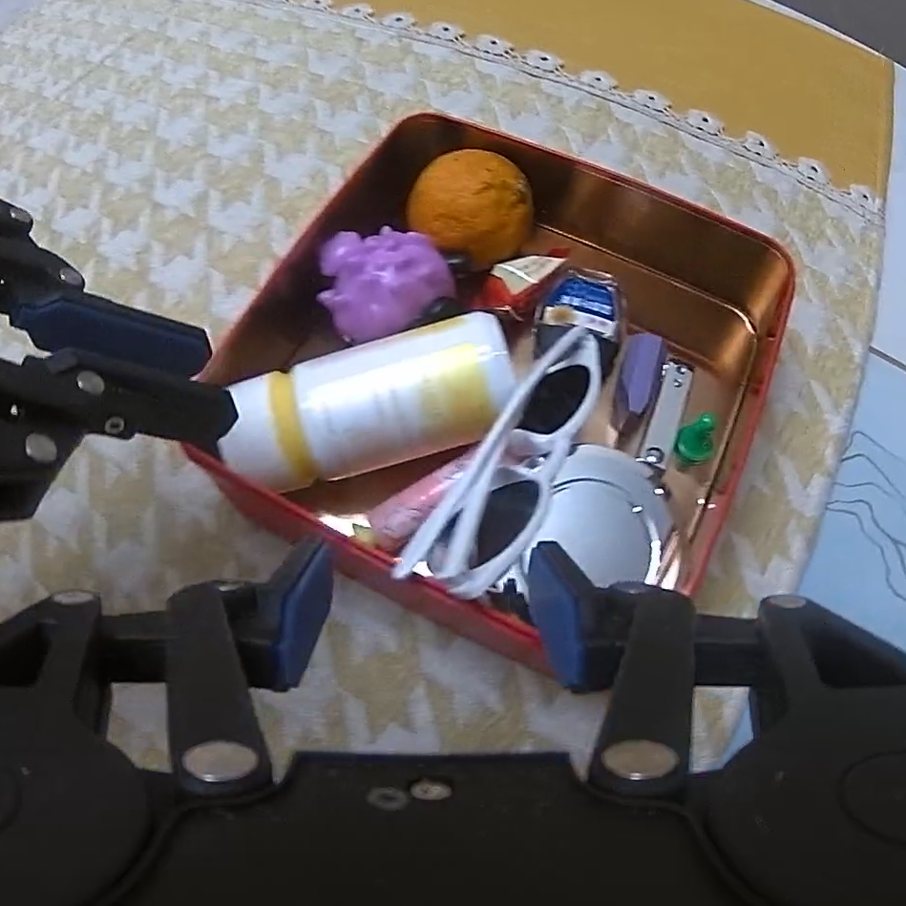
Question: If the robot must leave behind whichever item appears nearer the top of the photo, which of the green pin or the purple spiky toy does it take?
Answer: the green pin

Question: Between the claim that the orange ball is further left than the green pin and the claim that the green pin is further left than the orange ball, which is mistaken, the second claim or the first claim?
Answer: the second claim

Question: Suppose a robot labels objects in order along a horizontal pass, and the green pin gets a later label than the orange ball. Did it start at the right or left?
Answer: left

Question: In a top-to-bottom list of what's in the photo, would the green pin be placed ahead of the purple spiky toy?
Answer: no

